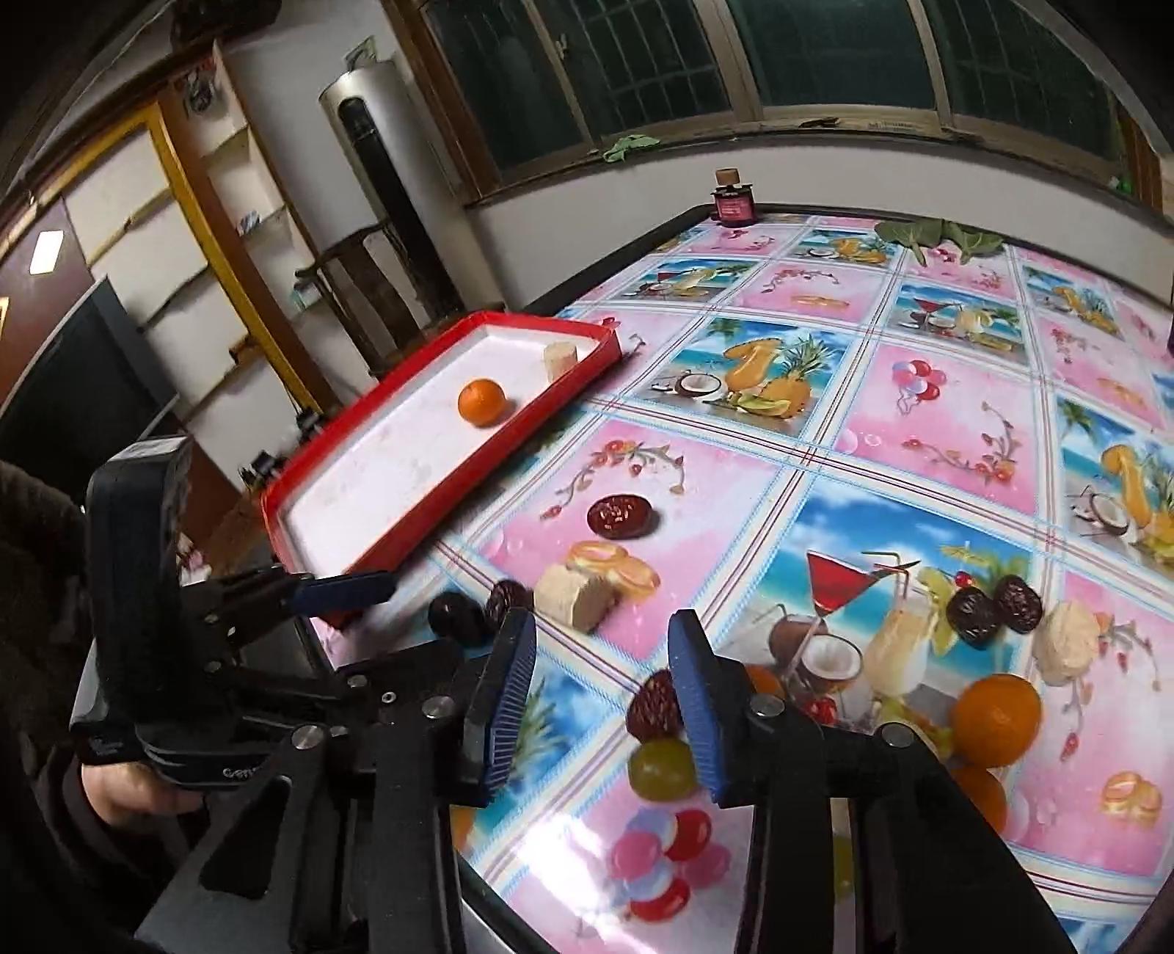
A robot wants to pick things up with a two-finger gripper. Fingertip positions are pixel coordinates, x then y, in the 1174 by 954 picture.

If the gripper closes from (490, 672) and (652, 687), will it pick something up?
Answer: No

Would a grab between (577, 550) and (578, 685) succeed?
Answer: Yes

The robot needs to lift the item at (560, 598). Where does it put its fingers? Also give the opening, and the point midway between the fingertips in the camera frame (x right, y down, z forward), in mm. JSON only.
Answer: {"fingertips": [[531, 637], [626, 572]], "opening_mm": 54, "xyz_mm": [-9, 46, 203]}

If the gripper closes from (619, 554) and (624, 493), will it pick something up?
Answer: Yes

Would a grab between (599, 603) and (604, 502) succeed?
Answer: No

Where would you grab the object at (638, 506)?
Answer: [[618, 574], [624, 479]]

